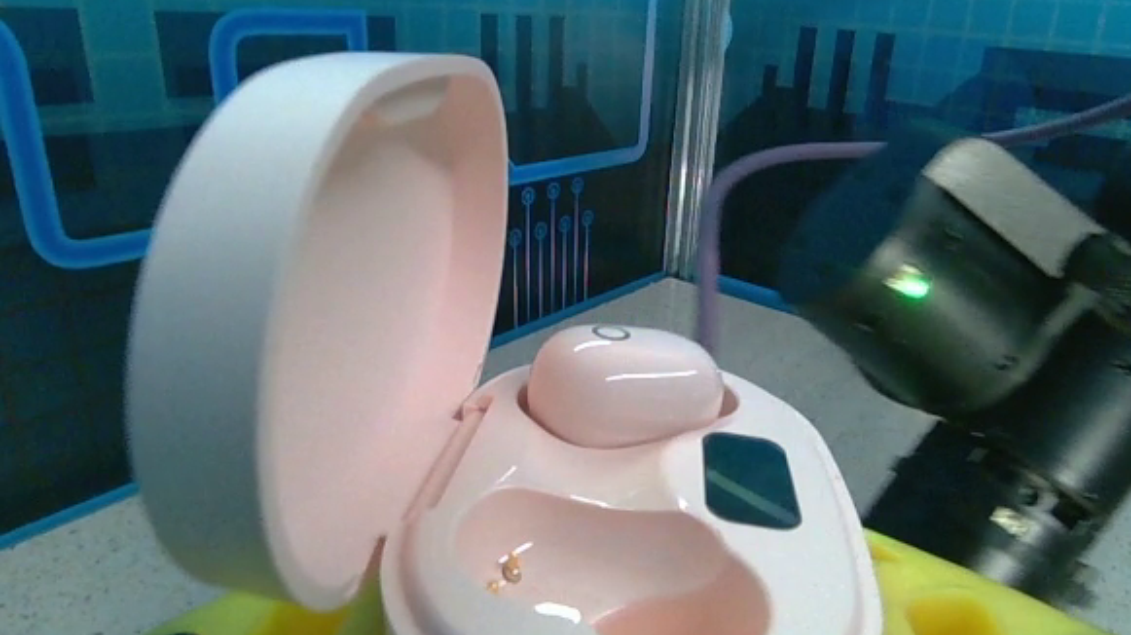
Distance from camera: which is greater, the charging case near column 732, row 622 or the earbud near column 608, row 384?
the earbud
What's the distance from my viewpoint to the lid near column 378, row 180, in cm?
approx. 7.2 centimeters
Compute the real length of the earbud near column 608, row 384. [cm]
approx. 2.1 centimeters
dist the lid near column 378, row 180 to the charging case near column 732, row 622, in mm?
approx. 50 millimeters
